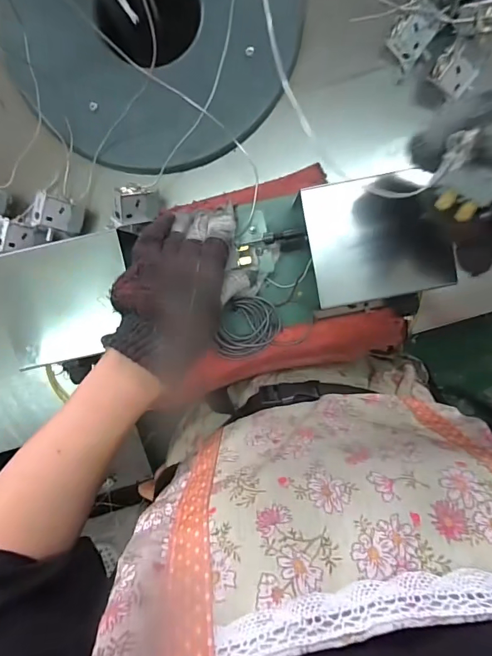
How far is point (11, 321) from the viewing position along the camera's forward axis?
29.51 inches

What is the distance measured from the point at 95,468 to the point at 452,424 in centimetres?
27.8

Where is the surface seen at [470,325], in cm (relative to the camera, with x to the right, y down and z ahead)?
(70.0, -0.8, 129.2)

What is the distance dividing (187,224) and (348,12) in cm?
27.9

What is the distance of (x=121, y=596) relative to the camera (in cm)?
19.8

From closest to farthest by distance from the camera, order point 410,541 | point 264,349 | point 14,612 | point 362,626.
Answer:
point 362,626 → point 410,541 → point 14,612 → point 264,349

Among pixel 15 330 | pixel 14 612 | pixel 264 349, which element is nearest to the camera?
pixel 14 612

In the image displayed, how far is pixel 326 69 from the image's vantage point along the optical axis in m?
0.466

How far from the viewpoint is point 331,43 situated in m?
0.448

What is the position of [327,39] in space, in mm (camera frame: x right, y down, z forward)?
(88, -311, 447)

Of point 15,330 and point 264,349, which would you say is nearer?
point 264,349

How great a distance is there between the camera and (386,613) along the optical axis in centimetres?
18.2

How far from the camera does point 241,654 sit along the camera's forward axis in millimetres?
177

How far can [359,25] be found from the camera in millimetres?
431

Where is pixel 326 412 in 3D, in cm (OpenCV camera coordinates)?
(6.2, 6.5, 31.8)

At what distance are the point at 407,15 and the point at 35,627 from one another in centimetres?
57.9

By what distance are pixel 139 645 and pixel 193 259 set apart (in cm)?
25.6

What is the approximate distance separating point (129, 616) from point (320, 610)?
0.087 meters

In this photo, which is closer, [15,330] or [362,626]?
[362,626]

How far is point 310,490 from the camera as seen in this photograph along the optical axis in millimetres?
239

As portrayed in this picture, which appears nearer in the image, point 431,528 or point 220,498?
point 431,528

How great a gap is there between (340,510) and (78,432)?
0.666ft

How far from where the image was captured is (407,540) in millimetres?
206
